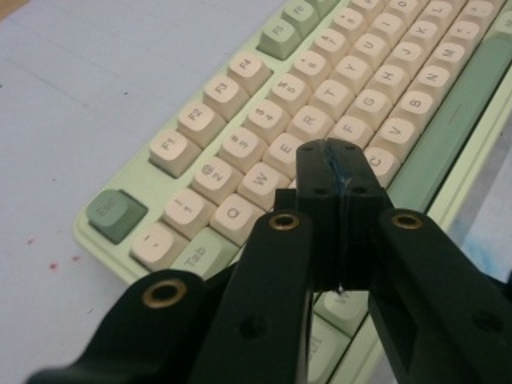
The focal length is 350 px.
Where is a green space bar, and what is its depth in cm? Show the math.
Location: (421, 175)
Edge pixels: (437, 114), (469, 132)
Apparent size = sqrt((469 - 437)**2 + (132 - 114)**2) = 37 px
Actual size ~ 1.6 cm
Distance from the camera = focal length * actual size / apparent size = 350 * 1.6 / 37 = 15.1 cm
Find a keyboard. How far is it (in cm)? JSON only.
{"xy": [396, 76], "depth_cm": 17.1}
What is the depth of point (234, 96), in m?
0.170
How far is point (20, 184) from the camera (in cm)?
20.8
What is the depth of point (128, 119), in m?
0.223
